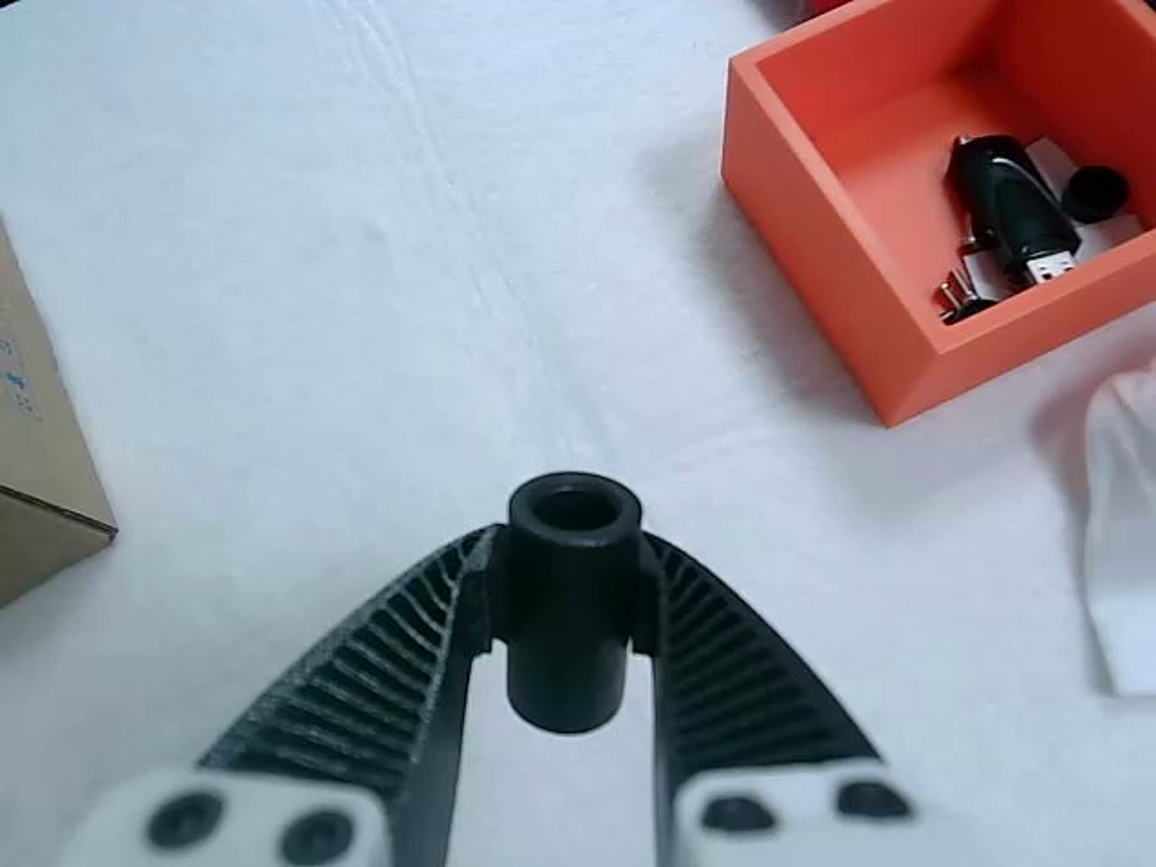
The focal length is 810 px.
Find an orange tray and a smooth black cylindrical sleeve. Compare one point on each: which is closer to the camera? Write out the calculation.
Orange tray: pixel (824, 237), depth ~ 21.9 cm
Smooth black cylindrical sleeve: pixel (573, 622), depth ~ 12.3 cm
Depths: 12.3 < 21.9
Closer to the camera: smooth black cylindrical sleeve
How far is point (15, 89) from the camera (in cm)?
32.5
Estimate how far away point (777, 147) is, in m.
0.221
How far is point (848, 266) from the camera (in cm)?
21.4
